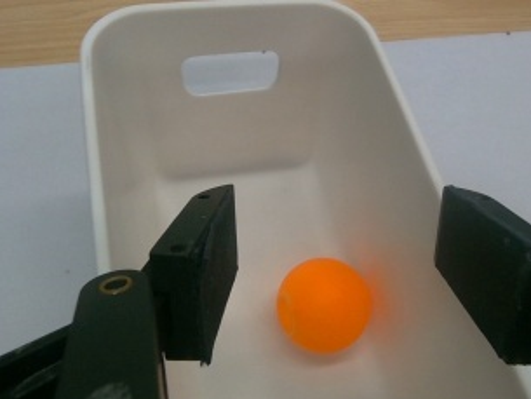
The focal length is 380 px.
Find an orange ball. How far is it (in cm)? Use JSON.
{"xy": [322, 298], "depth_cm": 16.3}
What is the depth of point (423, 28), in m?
0.326
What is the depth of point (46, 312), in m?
0.174
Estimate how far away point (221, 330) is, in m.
0.179
